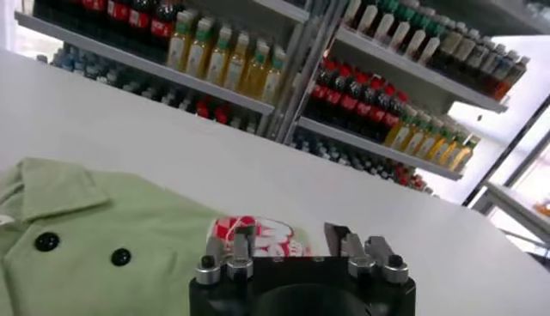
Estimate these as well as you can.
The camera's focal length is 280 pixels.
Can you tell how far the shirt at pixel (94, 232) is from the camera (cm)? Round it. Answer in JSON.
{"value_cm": 27}
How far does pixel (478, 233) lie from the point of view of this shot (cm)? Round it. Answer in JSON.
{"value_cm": 65}
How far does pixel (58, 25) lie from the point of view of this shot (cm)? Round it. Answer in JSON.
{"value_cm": 92}
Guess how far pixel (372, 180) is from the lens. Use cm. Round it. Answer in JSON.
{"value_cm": 67}
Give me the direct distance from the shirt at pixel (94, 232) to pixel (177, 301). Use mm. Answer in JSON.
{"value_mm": 105}
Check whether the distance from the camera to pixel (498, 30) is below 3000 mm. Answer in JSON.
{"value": true}
